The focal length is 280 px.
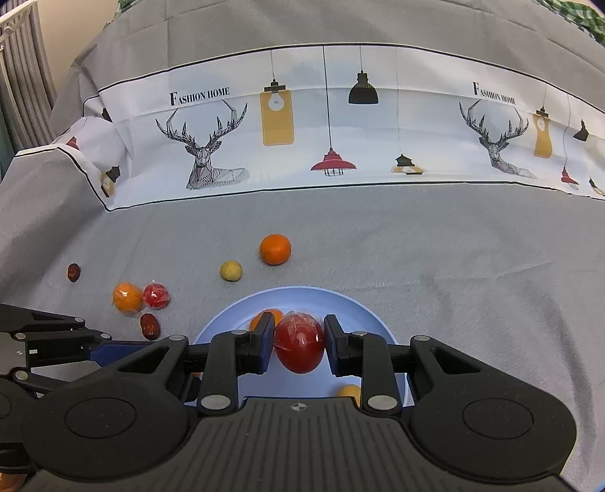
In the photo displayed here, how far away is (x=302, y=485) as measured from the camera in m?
0.035

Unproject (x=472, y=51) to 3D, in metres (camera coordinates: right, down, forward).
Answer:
(0.351, -0.410, 0.382)

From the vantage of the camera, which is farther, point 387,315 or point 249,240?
point 249,240

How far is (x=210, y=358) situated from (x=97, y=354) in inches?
4.68

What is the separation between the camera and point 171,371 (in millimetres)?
68

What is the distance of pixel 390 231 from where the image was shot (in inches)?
14.73

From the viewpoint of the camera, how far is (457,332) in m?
0.259

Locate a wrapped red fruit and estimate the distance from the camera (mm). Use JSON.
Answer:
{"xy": [300, 346], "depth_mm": 124}

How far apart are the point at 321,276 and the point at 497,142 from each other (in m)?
0.510

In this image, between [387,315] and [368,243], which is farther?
[368,243]

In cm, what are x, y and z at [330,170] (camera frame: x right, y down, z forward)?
(5.5, -15.0, 49.4)

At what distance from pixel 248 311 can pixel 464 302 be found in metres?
0.242

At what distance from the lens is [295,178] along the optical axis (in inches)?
19.13

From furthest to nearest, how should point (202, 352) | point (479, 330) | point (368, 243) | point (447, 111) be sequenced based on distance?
point (447, 111), point (368, 243), point (479, 330), point (202, 352)

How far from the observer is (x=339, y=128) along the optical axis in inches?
19.98

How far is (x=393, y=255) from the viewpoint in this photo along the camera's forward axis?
34.5cm

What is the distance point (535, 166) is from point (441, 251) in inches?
17.27

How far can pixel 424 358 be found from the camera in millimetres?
75
